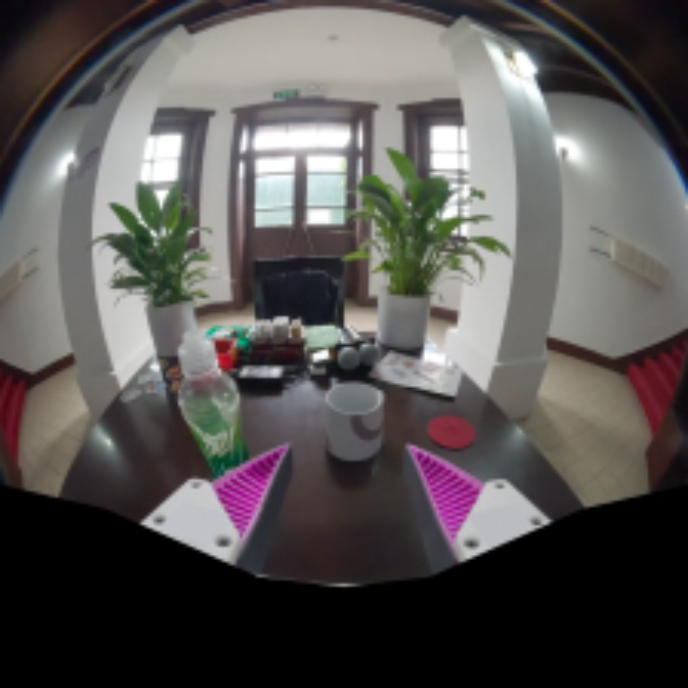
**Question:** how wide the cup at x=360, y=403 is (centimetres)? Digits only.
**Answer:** 7.9

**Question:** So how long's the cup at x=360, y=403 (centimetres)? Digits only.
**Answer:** 11.6

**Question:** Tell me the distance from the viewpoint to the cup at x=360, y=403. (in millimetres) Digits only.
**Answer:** 429

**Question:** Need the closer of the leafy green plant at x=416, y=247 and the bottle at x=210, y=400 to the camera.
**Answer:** bottle

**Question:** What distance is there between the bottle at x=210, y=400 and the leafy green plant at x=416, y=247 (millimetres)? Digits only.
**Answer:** 629

